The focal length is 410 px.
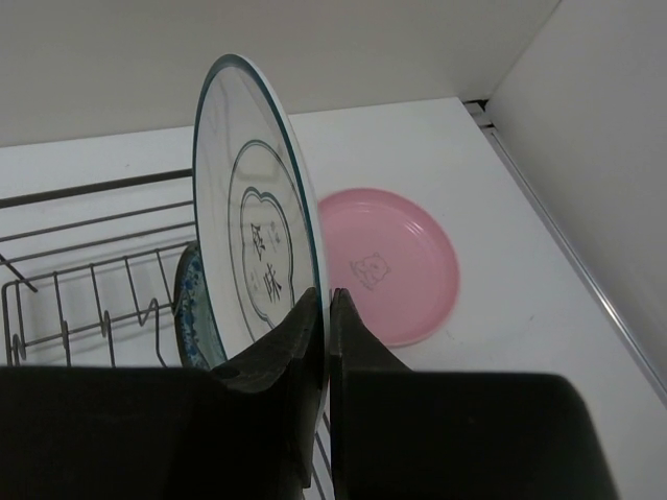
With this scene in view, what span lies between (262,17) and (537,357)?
499 mm

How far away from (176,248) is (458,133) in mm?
461

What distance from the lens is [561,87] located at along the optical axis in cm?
60.5

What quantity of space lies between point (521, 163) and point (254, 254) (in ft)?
2.02

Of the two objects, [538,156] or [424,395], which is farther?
[538,156]

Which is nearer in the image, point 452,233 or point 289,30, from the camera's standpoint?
point 289,30

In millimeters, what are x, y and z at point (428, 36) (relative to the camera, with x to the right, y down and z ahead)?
(129, -290, 545)

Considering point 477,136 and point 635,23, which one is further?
point 477,136

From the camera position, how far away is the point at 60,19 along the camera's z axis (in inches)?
14.39

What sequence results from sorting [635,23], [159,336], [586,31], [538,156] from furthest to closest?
1. [538,156]
2. [586,31]
3. [635,23]
4. [159,336]

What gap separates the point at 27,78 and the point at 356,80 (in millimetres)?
377

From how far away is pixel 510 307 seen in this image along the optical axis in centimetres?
51.2

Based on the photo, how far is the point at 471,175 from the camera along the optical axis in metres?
0.61

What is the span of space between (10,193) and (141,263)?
15.7 centimetres

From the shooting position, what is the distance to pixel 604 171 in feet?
1.88

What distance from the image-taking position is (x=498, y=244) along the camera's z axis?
557 mm

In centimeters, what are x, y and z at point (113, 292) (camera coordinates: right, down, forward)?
(-21.9, 4.3, 41.0)

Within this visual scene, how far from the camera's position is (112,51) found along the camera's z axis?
408mm

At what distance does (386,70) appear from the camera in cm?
57.3

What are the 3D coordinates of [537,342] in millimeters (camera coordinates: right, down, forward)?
(250, 114, 496)

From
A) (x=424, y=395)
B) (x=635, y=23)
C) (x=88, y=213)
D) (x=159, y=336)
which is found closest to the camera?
(x=424, y=395)

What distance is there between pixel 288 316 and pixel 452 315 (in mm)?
409

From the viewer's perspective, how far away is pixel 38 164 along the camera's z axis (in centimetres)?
45.6
